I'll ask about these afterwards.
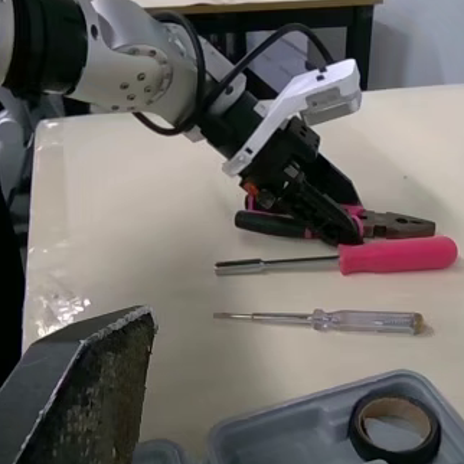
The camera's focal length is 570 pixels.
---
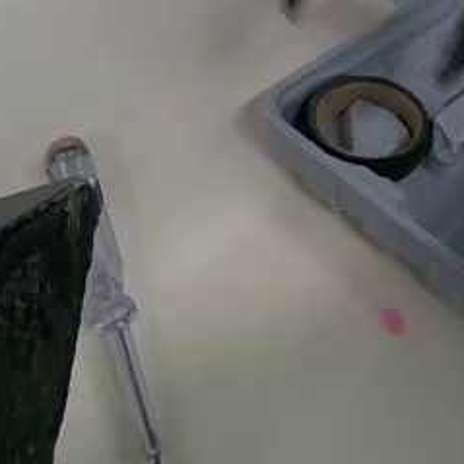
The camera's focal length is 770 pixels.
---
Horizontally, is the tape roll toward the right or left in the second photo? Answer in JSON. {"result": "right"}
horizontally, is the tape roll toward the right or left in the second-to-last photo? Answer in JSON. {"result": "right"}
